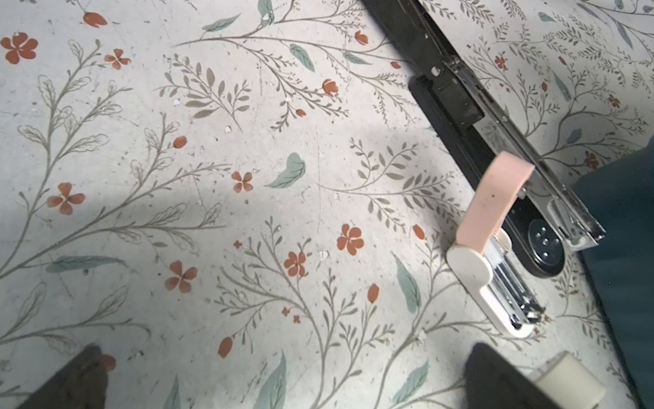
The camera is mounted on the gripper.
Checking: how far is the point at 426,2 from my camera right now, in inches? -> 12.0 inches
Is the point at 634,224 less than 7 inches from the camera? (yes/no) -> no
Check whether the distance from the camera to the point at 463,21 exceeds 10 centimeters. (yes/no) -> yes
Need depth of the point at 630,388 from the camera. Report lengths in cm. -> 27.7 centimeters
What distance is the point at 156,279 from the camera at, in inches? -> 6.5 inches
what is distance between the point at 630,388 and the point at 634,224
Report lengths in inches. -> 4.1 inches
